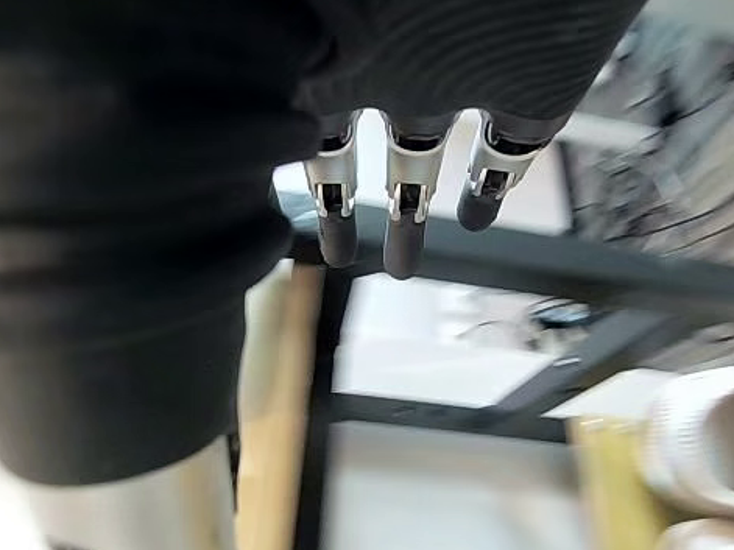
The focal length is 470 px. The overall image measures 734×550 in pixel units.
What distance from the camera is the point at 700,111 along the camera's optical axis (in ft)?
3.245

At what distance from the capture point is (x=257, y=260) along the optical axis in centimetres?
6.1

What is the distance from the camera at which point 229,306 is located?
6.0 cm

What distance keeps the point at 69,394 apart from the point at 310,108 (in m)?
0.046

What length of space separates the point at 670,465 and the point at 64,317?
36.9cm

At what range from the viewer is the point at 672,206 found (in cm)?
103.3

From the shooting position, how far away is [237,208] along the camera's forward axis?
5.6cm

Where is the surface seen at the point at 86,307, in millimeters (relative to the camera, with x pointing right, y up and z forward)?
(-30, -3, 50)

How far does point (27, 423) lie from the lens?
57mm

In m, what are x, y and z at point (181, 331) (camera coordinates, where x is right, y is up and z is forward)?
(-0.022, -0.007, 0.057)

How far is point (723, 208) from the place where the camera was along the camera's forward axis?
89.3 cm

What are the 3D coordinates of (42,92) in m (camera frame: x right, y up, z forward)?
(-0.026, 0.015, 0.038)

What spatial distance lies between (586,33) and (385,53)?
0.090 feet

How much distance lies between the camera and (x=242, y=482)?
0.727 ft

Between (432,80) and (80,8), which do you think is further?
(432,80)

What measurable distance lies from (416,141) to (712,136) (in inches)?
42.79

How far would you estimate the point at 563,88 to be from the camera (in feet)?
0.252

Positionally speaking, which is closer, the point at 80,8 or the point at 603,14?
the point at 80,8

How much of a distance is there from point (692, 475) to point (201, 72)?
375 millimetres

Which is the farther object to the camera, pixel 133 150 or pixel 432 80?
pixel 432 80

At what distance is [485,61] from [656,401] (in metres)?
0.341
